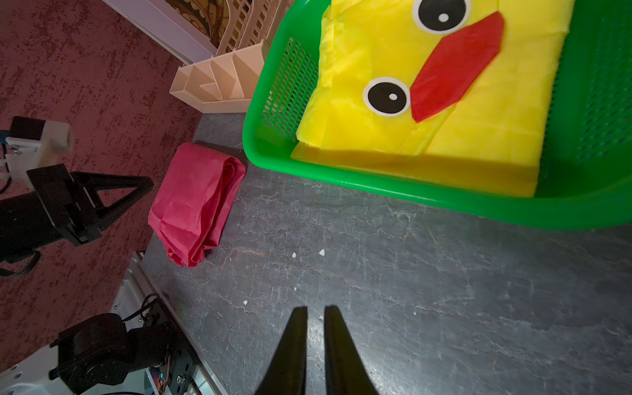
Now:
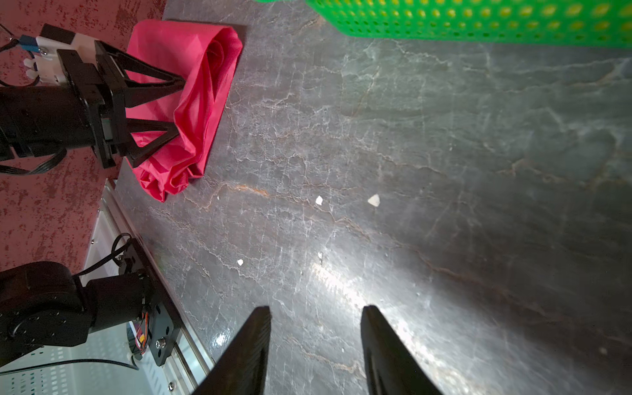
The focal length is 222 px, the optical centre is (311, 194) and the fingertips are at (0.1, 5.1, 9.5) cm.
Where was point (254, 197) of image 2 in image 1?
[255, 256]
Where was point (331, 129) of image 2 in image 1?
[299, 213]
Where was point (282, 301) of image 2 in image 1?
[273, 324]
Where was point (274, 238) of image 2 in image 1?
[267, 282]
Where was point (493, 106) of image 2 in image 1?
[368, 203]
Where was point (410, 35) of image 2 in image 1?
[331, 167]
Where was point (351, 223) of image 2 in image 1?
[311, 267]
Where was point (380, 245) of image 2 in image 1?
[326, 277]
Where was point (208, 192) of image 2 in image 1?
[223, 256]
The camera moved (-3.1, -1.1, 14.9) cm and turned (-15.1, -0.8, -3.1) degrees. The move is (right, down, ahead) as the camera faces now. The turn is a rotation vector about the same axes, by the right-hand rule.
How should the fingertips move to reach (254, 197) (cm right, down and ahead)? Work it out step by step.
Same point in image 1: (255, 256)
Lens distortion: small
With the camera's turn undone = (255, 256) rotated by (15.1, 0.8, 3.1) degrees = (259, 193)
Parallax in x = 259 − 254 = 5 px, too small to triangulate
Depth by eye ≈ 24.2 cm
Right of the camera ≈ -6.3 cm
Down from the camera ≈ 0.2 cm
From the fingertips = (right, down, depth) − fingertips = (-6.3, 0.2, 24.2) − (0.1, 5.1, 9.5) = (-6.4, -4.9, 14.7) cm
Is that point where the fingertips would close? no
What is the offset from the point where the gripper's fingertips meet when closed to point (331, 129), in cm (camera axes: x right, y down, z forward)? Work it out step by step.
Same point in image 1: (299, 213)
Lens distortion: small
With the camera's turn undone = (299, 213) rotated by (15.1, 0.8, 3.1) degrees = (303, 153)
Parallax in x = 303 − 331 = -28 px
Pixels from centre = 303 − 311 = -8 px
Depth = (focal length × move right − pixels from centre × move ahead) / parallax = (222 × (-3.1) − (-8) × 14.9) / (-28) = (-688.2 − (-119.2)) / (-28) = -569 / (-28) = 20.3 cm
Right of the camera ≈ 1.8 cm
Down from the camera ≈ -5.6 cm
From the fingertips = (right, down, depth) − fingertips = (1.8, -5.6, 20.3) − (0.1, 5.1, 9.5) = (1.7, -10.7, 10.8) cm
Is that point where the fingertips would close? no
